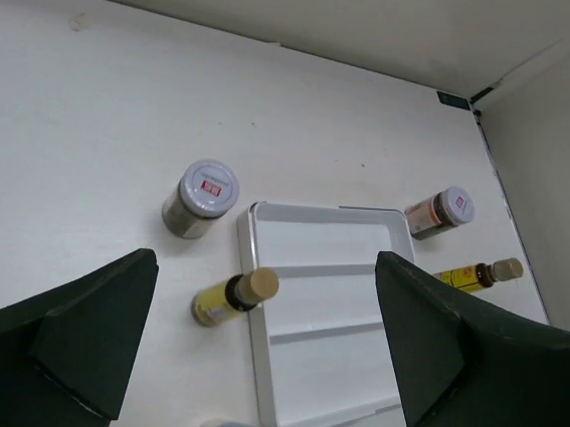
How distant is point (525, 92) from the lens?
920 mm

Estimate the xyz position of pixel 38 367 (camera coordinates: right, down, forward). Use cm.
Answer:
(-5.0, 3.1, 7.8)

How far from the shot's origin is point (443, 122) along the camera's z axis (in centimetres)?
85.5

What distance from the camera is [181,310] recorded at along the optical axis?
446mm

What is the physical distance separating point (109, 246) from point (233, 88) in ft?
0.999

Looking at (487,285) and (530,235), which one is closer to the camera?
(487,285)

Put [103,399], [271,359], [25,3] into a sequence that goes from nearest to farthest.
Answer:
[103,399]
[271,359]
[25,3]

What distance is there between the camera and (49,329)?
0.082 m

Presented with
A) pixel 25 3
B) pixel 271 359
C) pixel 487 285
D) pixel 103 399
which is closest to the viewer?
pixel 103 399

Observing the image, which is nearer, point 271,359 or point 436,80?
point 271,359

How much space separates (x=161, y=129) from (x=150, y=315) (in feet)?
0.787

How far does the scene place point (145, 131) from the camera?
19.78 inches

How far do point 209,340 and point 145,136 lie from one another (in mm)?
266

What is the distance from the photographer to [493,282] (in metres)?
0.556

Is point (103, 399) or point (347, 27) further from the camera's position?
point (347, 27)

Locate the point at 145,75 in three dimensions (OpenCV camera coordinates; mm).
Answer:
(-190, -187, 531)

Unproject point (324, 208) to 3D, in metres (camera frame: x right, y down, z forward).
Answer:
(0.054, -0.007, 0.546)

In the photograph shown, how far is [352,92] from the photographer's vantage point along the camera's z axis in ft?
2.411

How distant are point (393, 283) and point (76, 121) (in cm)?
45.9

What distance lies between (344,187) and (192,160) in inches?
9.84

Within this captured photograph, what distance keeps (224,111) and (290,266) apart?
0.807 ft

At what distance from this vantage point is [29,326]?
76 millimetres

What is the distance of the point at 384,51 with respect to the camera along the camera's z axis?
75.6cm
